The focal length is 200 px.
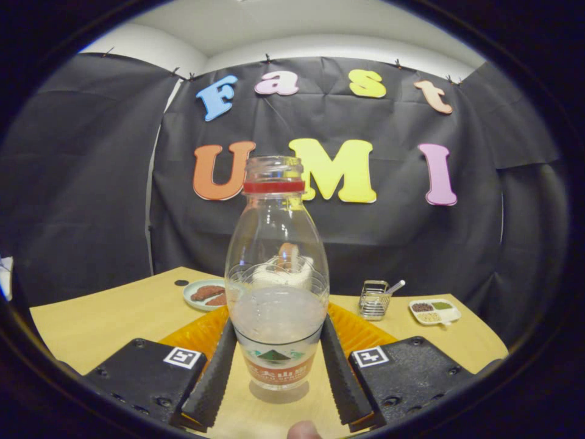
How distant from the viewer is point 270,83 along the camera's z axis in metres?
0.820

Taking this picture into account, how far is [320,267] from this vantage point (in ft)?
0.332

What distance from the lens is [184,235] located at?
2.857 ft

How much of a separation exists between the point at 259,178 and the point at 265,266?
0.049 m

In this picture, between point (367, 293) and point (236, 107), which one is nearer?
point (367, 293)

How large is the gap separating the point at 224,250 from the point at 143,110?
3.760ft

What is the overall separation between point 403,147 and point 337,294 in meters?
0.702

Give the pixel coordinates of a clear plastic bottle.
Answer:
(276,287)

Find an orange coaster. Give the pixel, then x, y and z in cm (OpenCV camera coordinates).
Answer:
(367, 334), at (4.4, 7.3, 8.9)

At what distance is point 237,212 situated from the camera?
812mm

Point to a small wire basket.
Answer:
(375,300)

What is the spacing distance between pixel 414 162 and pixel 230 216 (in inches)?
31.52

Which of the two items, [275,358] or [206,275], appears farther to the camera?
[206,275]

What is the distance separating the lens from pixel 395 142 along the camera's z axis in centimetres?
67.1

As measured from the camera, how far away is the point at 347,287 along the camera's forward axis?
678 mm

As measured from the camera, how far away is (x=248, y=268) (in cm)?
9.3

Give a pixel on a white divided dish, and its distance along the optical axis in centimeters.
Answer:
[435,310], 36.4 centimeters

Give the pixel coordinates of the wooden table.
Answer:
(95,324)

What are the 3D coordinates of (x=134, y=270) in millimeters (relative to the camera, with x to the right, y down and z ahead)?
(-856, 313, 807)

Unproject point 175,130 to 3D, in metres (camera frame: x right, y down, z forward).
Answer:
(-0.684, -0.626, 0.929)

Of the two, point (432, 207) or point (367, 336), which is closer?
point (367, 336)

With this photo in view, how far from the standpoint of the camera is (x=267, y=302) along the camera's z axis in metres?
0.090
